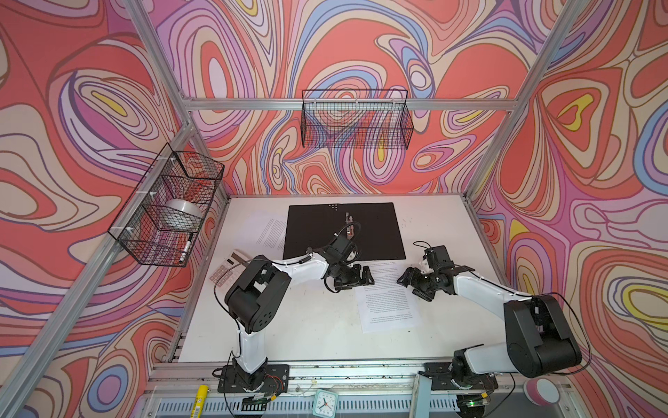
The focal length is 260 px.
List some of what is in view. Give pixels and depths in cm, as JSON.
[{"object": "silver tape roll", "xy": [180, 213], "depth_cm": 70.4}]
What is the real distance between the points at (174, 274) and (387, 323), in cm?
75.2
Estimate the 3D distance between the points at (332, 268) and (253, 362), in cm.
29.7
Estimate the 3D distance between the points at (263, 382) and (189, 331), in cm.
31.2
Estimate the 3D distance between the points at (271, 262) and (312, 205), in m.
0.674
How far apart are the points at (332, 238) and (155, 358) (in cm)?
70.7
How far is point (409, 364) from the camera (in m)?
0.787
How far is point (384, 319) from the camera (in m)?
0.864
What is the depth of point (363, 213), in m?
1.162
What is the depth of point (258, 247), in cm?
105.1
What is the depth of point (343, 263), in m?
0.814
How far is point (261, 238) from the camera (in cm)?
107.7
